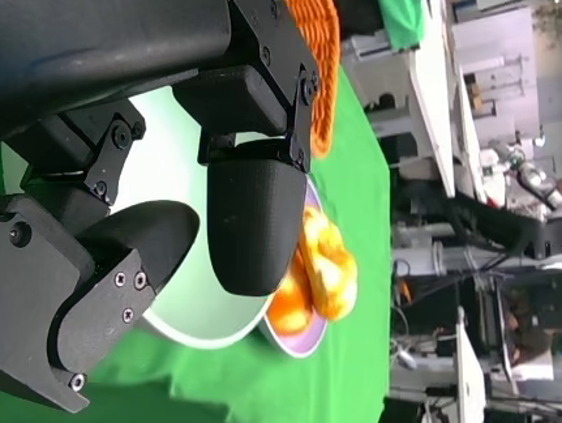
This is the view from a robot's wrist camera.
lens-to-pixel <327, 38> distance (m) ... 0.55
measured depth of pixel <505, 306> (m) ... 3.45
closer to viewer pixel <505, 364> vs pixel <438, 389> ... pixel <438, 389>
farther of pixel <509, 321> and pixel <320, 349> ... pixel <509, 321>
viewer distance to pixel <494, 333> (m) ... 3.35
